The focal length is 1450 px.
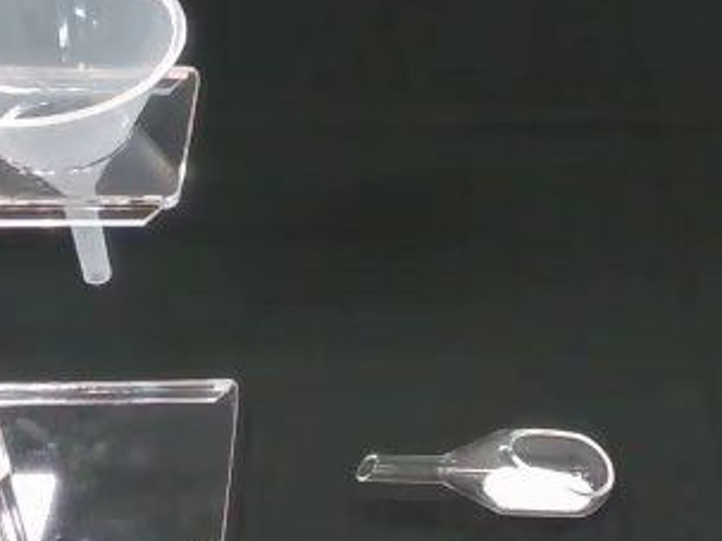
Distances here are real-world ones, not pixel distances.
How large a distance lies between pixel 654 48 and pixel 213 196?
0.282 metres

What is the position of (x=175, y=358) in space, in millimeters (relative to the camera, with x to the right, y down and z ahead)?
(-85, 40, 677)

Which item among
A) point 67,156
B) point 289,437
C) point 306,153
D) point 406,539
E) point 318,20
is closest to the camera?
point 67,156

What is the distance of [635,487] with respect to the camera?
61.9 cm

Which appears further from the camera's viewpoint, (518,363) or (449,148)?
(449,148)

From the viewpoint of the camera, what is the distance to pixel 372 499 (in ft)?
2.024

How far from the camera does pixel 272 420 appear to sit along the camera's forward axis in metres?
0.649

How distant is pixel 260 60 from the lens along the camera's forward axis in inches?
33.24

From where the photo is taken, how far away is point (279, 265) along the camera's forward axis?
720 millimetres

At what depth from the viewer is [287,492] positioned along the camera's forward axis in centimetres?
62.1

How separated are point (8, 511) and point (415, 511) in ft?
0.547

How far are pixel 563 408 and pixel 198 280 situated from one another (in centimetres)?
18.9

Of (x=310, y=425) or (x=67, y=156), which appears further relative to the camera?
(x=310, y=425)

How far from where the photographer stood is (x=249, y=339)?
0.684m

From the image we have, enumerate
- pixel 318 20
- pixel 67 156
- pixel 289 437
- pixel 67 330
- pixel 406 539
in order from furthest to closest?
pixel 318 20 → pixel 67 330 → pixel 289 437 → pixel 406 539 → pixel 67 156

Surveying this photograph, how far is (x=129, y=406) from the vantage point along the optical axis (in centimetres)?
65.6

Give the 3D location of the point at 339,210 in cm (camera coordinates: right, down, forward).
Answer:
(-1.1, -3.1, 74.9)

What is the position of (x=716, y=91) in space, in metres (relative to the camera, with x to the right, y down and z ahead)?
(0.203, -0.102, 0.819)

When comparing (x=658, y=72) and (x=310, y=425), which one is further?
(x=658, y=72)

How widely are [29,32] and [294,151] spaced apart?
0.948 ft

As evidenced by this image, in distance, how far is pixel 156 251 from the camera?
730 mm

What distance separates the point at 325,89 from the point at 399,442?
0.853 feet

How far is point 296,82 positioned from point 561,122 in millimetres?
153
